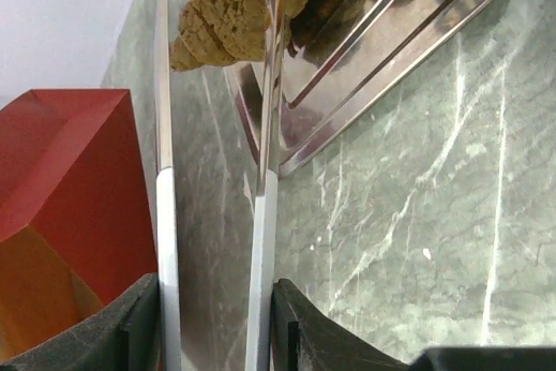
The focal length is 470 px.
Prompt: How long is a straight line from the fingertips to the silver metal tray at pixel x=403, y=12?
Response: About 6.2 inches.

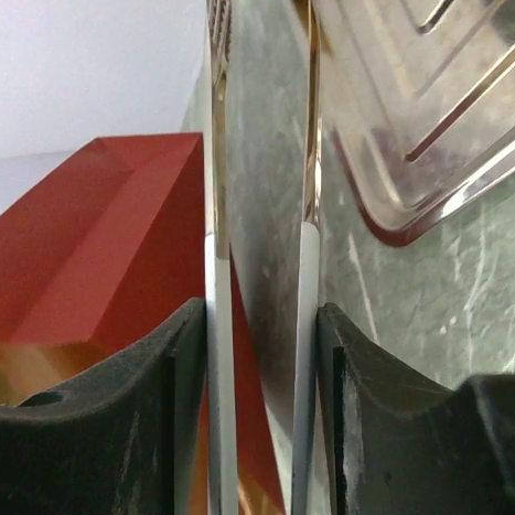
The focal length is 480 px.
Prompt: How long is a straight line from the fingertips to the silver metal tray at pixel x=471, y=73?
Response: About 5.6 inches.

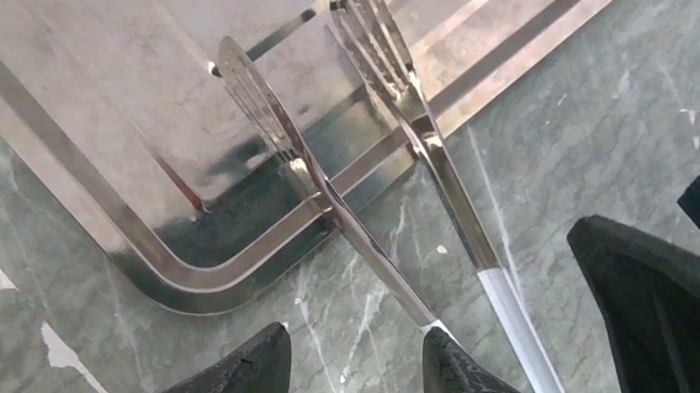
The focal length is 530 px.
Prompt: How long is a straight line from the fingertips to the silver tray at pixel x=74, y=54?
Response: About 7.4 inches.

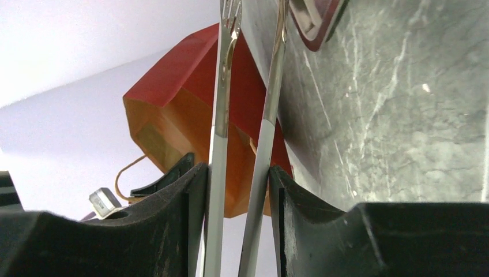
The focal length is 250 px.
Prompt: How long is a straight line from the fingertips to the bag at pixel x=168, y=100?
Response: About 8.3 inches.

